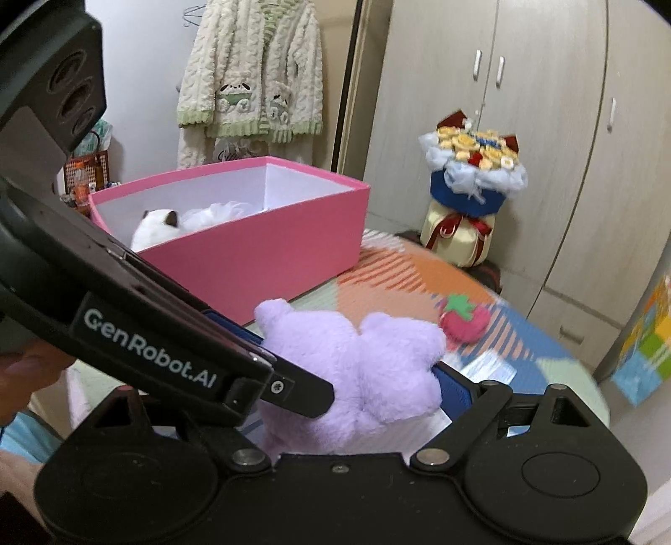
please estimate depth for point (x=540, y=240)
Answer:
80.4 cm
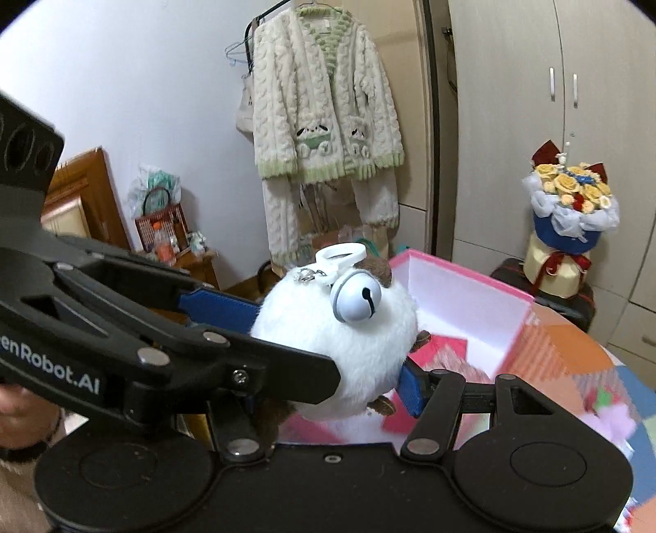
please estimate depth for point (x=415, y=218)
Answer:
128.4 cm
